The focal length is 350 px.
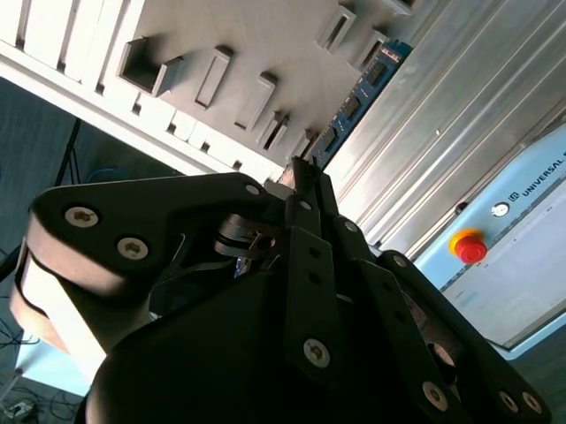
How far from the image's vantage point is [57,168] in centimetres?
130.2

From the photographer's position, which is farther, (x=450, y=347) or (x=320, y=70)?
(x=320, y=70)

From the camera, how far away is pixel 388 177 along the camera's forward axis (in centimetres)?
38.4

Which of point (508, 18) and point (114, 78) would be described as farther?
point (114, 78)

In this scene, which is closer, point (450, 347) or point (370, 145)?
point (450, 347)

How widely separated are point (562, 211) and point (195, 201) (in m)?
0.41

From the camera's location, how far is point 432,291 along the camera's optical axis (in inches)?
4.53

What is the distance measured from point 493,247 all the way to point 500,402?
0.35 metres

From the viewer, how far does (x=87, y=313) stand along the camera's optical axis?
0.07 m

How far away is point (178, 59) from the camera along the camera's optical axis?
0.32 m

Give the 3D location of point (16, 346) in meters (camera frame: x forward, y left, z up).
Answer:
(1.708, 1.308, -0.678)

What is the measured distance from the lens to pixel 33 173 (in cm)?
132.3

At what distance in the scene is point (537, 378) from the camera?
1959 mm

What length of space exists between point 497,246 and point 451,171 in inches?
3.84

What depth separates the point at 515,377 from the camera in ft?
0.30

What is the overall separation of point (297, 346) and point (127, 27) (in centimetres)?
35.1

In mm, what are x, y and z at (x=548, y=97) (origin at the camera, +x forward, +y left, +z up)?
(333, -257, 108)
